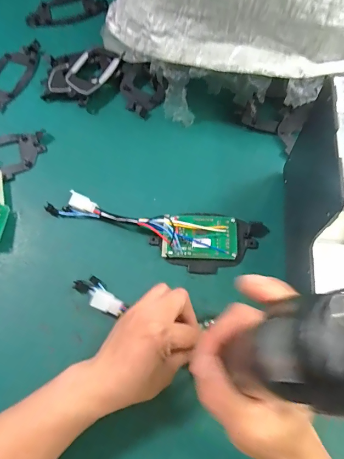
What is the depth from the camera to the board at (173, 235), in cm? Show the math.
Opposite edges: (44, 209), (258, 245)
Physical size across the view ≈ 24.1 cm
Size in pixels = √((258 - 44)² + (245 - 209)²) = 217 px
Focal length ≈ 340 px
Depth = focal length × physical size / size in pixels = 340 × 24.1 / 217 = 37.8 cm
